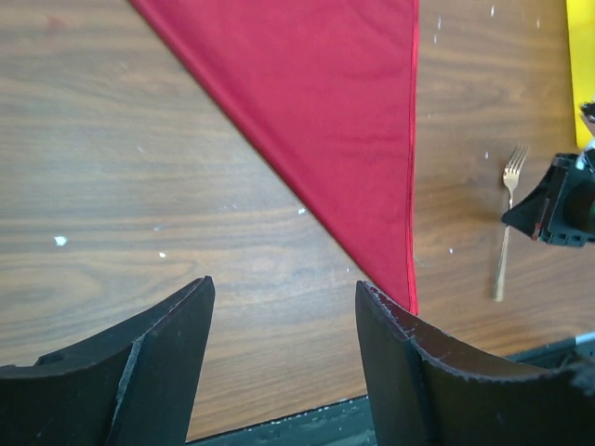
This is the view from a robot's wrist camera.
What's the distance to the point at (x=257, y=101) from the camera position, in mm? A rough figure will do. Digits only.
380
At what distance from the camera does the point at (x=428, y=393) appear, in mm? A rough figure will do. Digits only.
66
Is the point at (x=160, y=383) or the point at (x=26, y=282) the nearer one?
point at (x=160, y=383)
What's the range from the camera to the point at (x=184, y=17), in mm? A rough figure will do. Digits only.
353
Roughly how far is the point at (x=26, y=282) from the point at (x=257, y=101) in the actual scene, in mm? A rough figure will do. Digits only.
275
Not the pixel distance, the real one: how far is the point at (x=428, y=393) from the point at (x=166, y=133), in mm? A rough figure will do. Digits only.
348
Tell me if the point at (x=273, y=321) is beyond 170 millimetres from the camera. (Y/N)
Y
distance camera the point at (x=166, y=133)
Measure in mm. A rough figure will do. Digits only.
352
